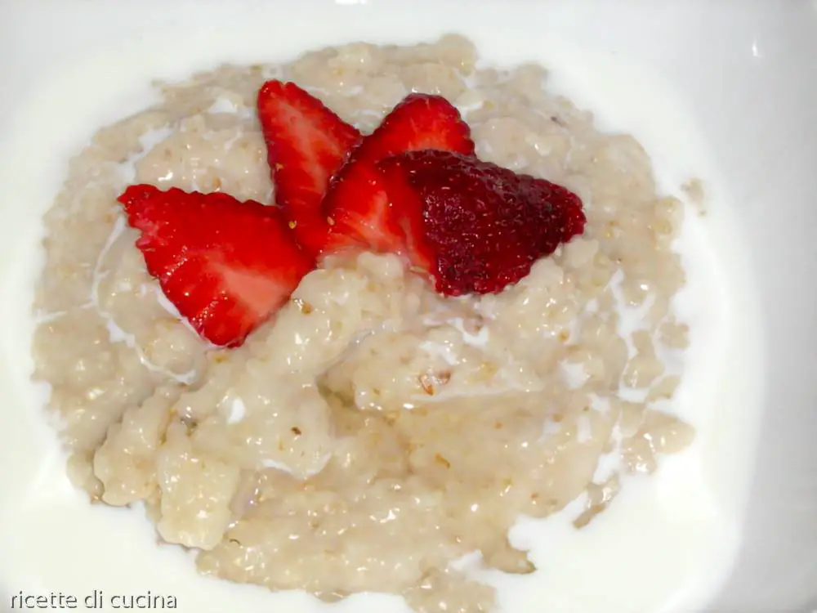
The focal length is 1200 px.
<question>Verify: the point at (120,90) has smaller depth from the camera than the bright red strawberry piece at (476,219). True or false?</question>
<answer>False</answer>
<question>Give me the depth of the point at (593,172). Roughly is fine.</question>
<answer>Depth: 21 cm.</answer>
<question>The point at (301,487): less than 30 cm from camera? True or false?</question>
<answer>True</answer>
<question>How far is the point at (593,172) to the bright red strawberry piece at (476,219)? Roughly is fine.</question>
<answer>Straight line: 4 cm.</answer>
